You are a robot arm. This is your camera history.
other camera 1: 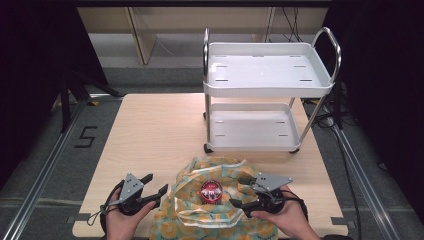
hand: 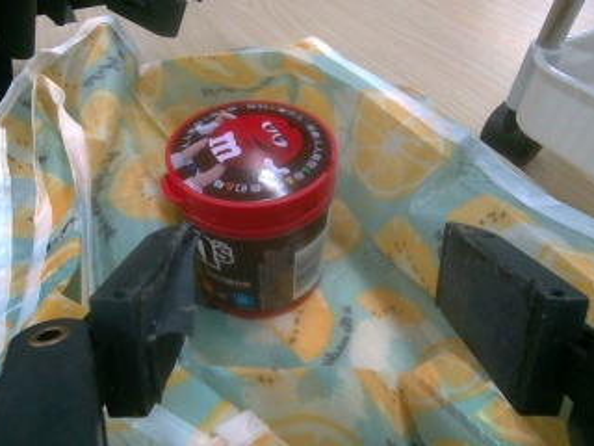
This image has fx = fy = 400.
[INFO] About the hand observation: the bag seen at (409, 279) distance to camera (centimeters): 18.7
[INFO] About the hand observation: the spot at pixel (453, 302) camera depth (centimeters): 9.6
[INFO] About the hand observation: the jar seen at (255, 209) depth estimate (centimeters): 13.3
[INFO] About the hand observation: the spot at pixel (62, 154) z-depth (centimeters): 15.9
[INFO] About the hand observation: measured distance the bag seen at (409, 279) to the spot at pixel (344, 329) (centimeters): 3.8
